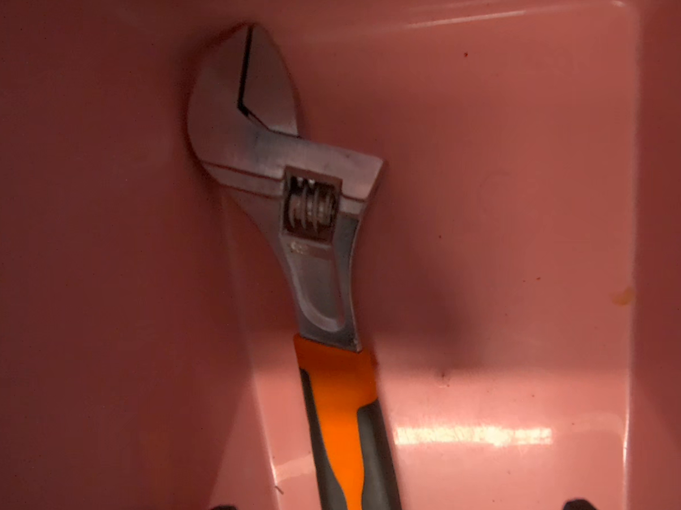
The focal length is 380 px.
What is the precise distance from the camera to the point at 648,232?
0.336 ft

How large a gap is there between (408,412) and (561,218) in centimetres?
8.1

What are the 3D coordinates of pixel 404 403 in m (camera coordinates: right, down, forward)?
(0.023, 0.050, 0.130)

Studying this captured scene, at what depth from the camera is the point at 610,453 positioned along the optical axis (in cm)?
11.9

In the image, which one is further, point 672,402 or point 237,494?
point 237,494

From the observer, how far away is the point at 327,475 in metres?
0.125

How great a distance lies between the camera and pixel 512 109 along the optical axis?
110mm

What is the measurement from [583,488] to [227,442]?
12.6cm

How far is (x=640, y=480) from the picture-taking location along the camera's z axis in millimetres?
112

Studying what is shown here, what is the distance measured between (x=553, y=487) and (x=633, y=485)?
0.090 ft

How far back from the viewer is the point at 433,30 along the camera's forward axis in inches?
4.37

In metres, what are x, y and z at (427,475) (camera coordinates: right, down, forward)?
(0.032, 0.076, 0.133)

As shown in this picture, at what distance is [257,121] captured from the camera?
11.6 cm

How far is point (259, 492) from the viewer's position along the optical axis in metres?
0.136

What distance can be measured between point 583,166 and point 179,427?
134mm

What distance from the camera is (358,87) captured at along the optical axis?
118 mm

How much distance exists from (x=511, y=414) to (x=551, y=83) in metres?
0.103

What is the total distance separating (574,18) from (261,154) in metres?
0.097

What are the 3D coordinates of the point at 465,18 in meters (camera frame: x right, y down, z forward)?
(0.037, -0.064, 0.108)
